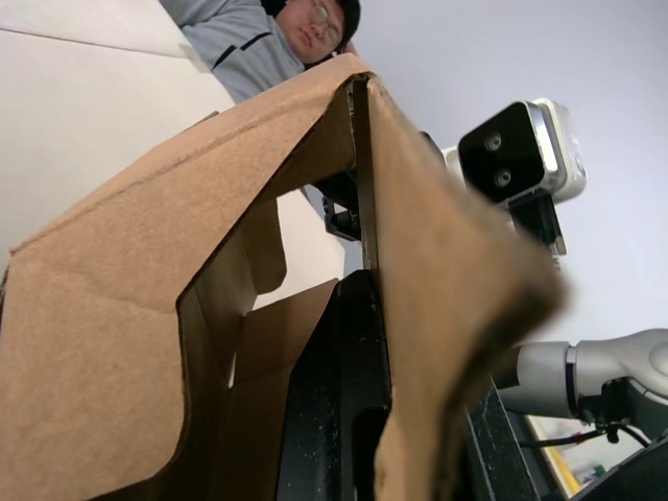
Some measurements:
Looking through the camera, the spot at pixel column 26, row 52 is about 28.0 centimeters away.
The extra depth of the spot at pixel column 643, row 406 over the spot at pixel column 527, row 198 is 9.2 centimeters.
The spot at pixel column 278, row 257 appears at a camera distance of 16.3 centimeters.
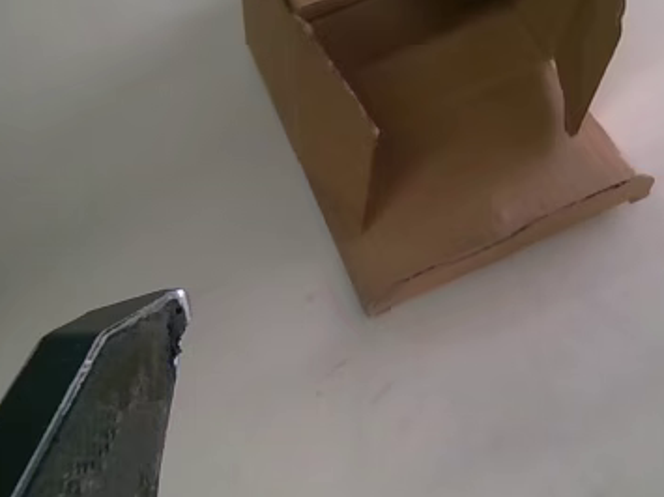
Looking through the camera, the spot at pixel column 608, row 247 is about 22.1 centimeters away.
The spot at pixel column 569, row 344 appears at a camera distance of 20.7 centimeters.
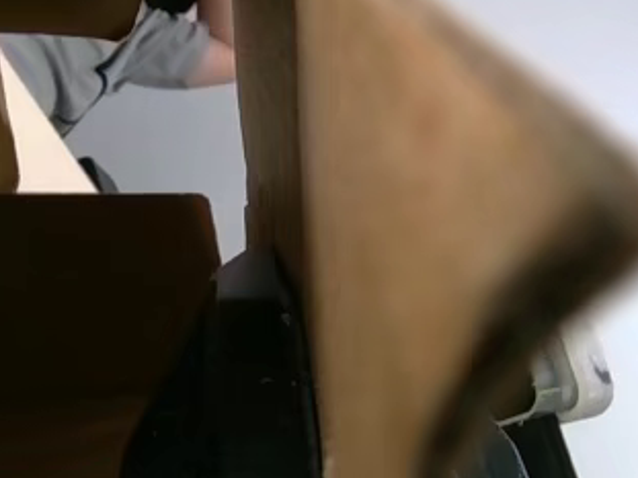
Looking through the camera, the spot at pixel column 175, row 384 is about 6.9 centimeters away.
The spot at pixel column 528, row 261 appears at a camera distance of 4.8 centimeters.
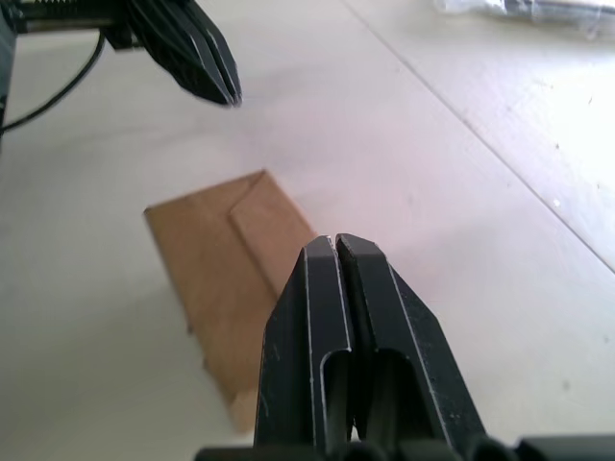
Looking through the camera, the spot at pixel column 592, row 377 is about 19.5 centimeters away.
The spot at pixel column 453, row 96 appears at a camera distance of 35.2 centimeters.
